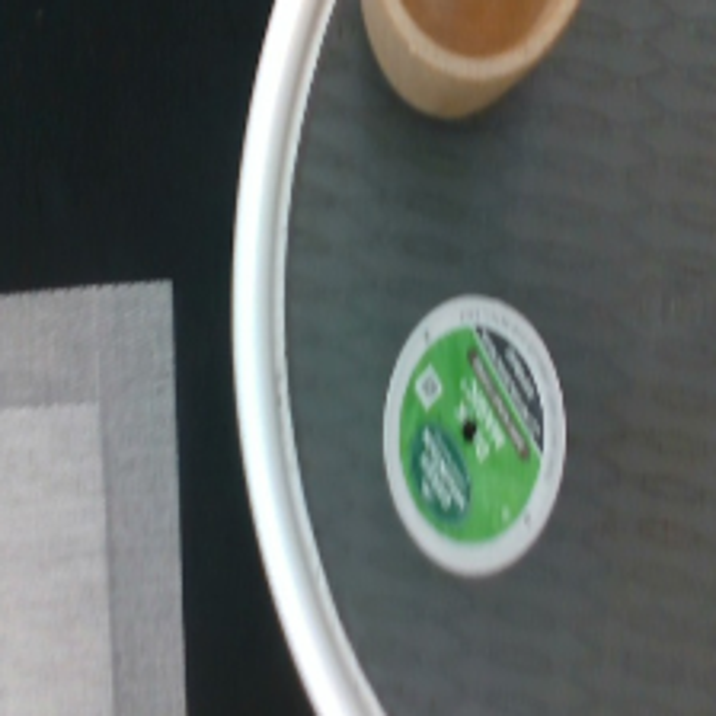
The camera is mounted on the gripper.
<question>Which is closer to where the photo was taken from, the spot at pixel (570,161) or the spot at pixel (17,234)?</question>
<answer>spot at pixel (570,161)</answer>
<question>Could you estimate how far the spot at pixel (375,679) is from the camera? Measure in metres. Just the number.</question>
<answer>0.266</answer>
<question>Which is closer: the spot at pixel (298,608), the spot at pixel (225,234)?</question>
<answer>spot at pixel (298,608)</answer>
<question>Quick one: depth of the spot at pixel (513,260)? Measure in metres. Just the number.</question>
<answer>0.262</answer>
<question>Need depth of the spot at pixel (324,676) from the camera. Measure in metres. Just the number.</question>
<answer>0.260</answer>
